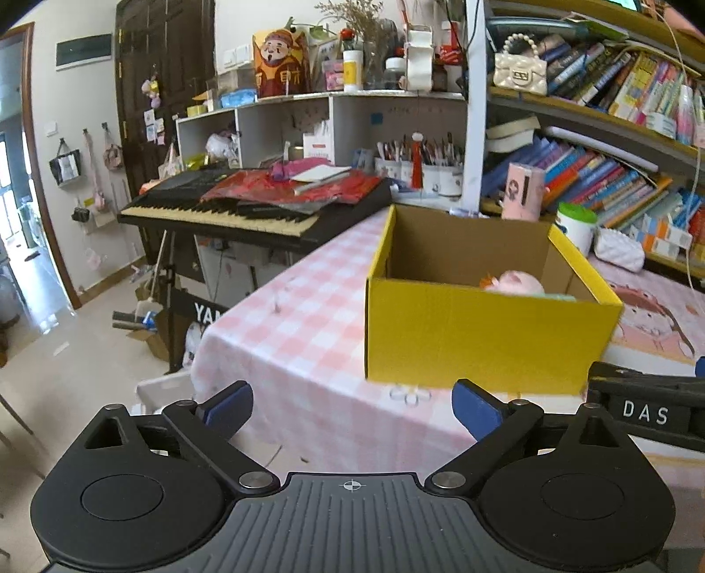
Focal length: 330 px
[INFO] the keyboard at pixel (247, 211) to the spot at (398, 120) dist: 62.2cm.
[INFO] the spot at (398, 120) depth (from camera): 97.5cm.
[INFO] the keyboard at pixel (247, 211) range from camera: 71.6cm.
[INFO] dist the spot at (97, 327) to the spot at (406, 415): 216.0cm.
